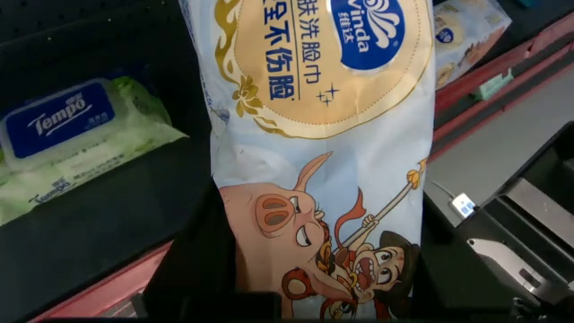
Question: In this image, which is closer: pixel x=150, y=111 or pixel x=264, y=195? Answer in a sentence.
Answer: Pixel x=264, y=195 is closer.

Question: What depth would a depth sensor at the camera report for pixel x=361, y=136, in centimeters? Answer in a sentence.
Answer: It's about 8.5 centimetres away.

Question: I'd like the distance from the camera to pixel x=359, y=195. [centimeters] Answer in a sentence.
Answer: I'd say 8.6 centimetres.

